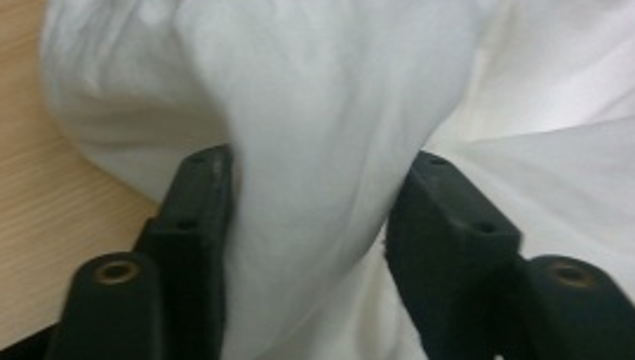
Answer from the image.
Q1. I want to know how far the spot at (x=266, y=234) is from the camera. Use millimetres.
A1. 97 mm

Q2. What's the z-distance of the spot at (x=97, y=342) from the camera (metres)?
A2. 0.057 m

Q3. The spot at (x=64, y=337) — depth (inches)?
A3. 2.3 in

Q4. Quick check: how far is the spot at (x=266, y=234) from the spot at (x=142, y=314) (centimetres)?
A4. 3.7 cm

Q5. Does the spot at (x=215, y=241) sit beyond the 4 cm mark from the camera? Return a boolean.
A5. true

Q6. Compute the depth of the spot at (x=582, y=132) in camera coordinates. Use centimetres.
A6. 21.0 cm

